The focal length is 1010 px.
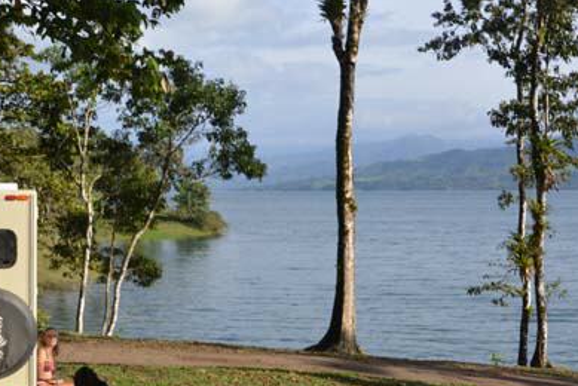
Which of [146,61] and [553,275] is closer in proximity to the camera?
[146,61]

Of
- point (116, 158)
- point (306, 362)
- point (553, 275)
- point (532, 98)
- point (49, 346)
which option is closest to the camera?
point (49, 346)

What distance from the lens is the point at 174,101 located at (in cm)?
2987

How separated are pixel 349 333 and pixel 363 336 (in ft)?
81.7

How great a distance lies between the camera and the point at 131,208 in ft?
111

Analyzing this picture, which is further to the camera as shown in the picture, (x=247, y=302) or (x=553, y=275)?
(x=553, y=275)

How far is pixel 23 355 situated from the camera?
878 centimetres

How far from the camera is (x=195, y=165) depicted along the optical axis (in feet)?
103

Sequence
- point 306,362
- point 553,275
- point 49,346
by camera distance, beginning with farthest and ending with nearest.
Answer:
1. point 553,275
2. point 306,362
3. point 49,346

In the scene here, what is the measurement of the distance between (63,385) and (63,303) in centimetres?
4690

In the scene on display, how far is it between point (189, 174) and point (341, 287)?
1138 centimetres

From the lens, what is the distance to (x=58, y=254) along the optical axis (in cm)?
3378

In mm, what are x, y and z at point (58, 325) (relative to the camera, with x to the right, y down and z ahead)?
(-10989, 6355, 47645)

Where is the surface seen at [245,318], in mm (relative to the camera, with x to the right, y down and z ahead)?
(-2268, 6576, 52921)

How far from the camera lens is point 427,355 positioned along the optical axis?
135 feet

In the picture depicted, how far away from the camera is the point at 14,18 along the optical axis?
1150cm

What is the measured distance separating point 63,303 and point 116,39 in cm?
4669

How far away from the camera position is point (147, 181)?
110 feet

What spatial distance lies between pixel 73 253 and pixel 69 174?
10.6 feet

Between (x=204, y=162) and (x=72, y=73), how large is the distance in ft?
15.9

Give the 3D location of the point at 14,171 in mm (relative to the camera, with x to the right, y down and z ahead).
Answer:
(-8539, -667, 30883)

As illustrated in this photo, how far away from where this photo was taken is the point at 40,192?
31.1 m

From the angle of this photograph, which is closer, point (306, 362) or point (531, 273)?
point (306, 362)
